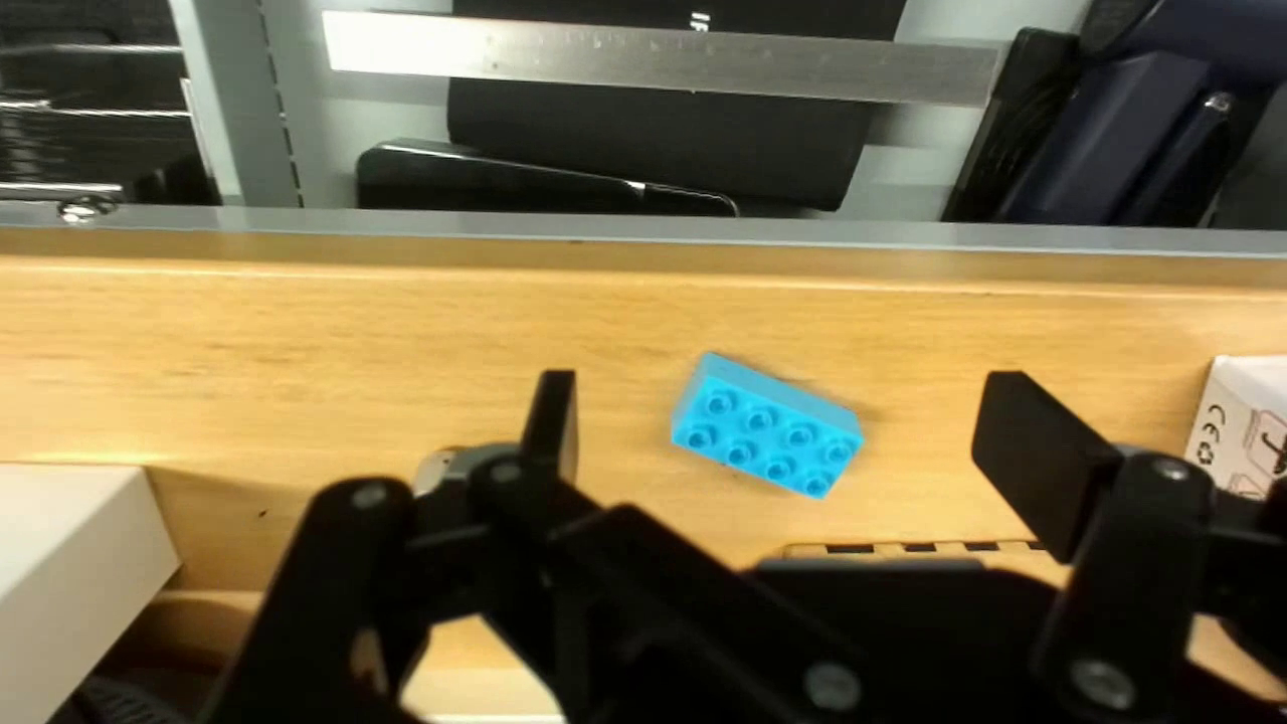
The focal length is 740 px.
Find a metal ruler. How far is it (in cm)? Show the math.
Position in the image: (654, 57)
Endpoints: (325, 41), (997, 77)
Size in the image = √((997 - 325)² + (77 - 41)²) = 673 px
True size ≈ 30.7 cm
Depth = focal length × true size / size in the image = 740 × 30.7 / 673 = 33.8 cm
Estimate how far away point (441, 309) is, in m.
0.278
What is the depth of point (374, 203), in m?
0.391
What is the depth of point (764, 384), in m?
0.282
